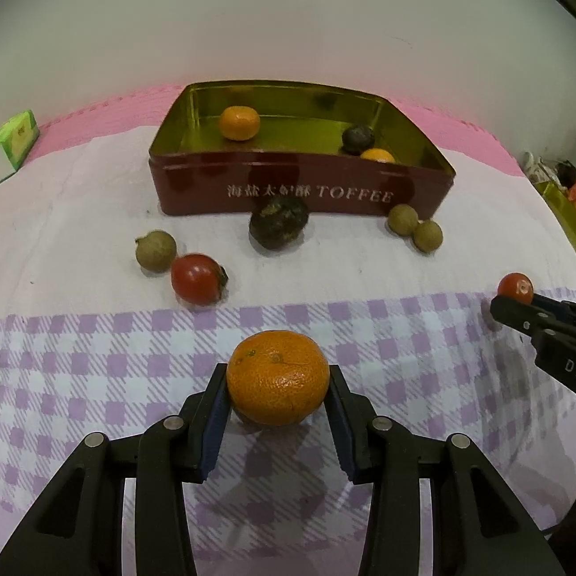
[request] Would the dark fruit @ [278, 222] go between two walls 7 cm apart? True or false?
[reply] true
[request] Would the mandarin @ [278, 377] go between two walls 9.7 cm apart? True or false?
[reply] true
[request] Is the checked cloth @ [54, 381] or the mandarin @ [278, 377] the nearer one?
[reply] the mandarin
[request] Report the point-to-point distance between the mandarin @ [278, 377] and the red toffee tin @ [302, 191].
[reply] 13.2 cm
